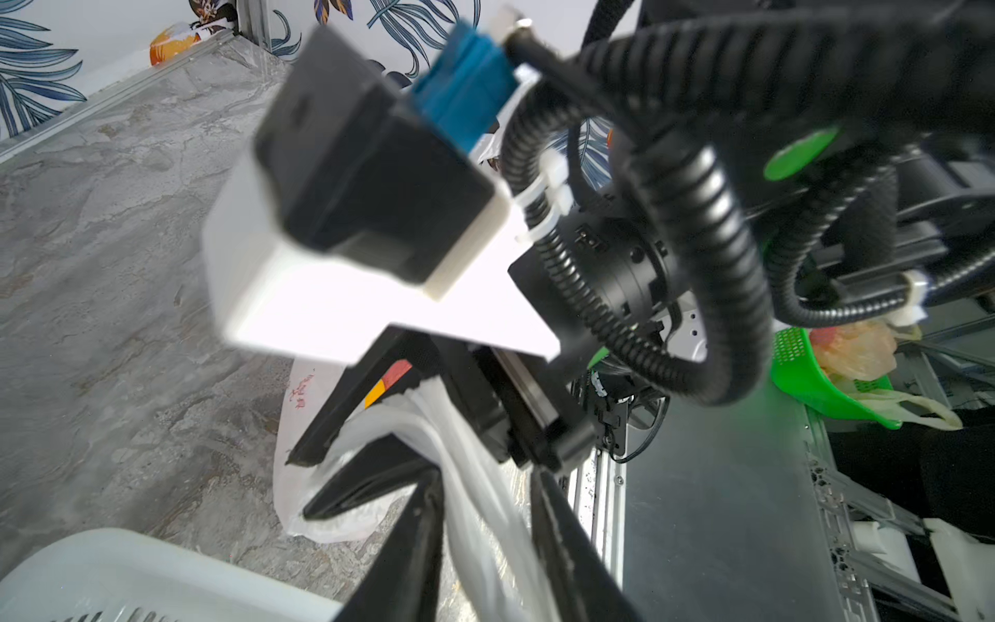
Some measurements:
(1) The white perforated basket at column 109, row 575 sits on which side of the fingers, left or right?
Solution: left
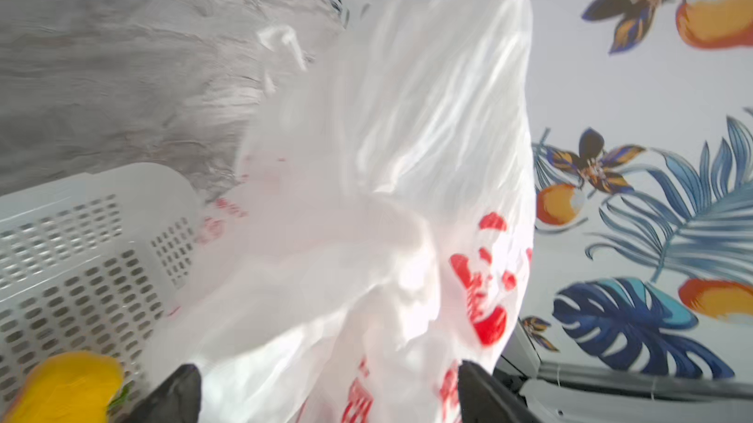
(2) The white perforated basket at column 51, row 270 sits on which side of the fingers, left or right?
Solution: left
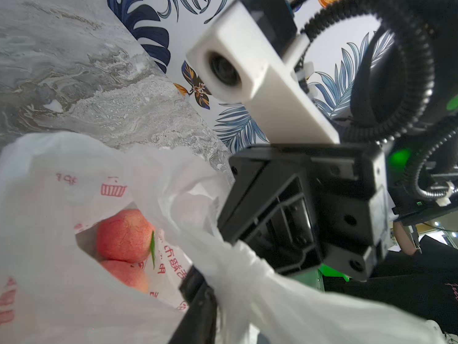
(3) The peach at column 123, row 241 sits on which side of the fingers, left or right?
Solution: left
